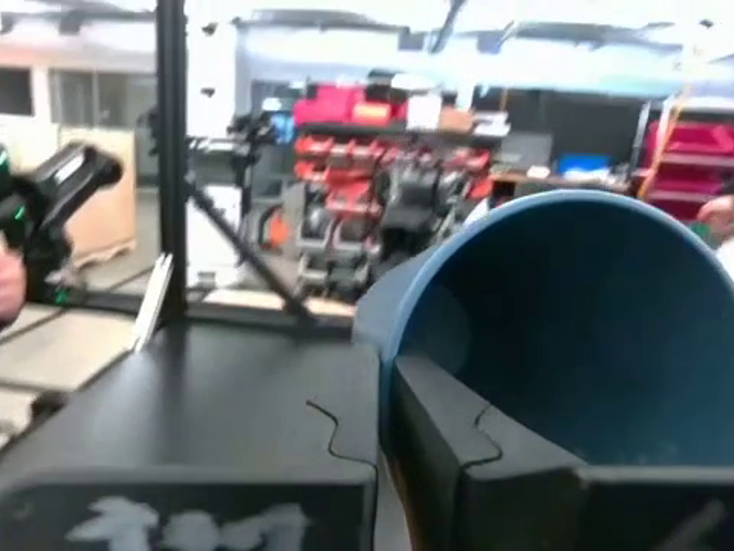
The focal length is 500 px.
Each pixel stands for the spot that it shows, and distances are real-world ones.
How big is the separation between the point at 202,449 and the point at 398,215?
34.1 cm

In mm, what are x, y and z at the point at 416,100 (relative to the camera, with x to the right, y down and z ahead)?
(210, -757, 2158)

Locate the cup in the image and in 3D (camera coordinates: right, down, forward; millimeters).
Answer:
[575, 329], at (62, 16, 151)

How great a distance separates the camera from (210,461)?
1.480 ft

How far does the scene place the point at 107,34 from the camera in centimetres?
369.0

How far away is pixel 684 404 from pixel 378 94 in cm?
240.8

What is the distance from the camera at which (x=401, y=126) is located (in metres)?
2.20

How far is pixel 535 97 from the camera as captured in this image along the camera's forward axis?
12.121 feet

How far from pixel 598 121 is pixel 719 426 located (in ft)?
13.49

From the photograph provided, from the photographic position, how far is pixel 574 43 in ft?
11.99

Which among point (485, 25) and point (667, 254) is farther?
point (485, 25)

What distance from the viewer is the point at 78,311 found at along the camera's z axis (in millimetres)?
789

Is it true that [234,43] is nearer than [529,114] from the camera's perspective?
Yes

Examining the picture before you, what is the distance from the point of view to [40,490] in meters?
0.03

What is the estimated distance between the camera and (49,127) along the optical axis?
3.32 m

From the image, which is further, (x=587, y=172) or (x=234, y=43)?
(x=587, y=172)

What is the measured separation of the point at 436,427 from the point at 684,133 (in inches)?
156.73

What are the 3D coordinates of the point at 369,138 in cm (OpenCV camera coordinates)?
(0.6, -62.8, 227.9)
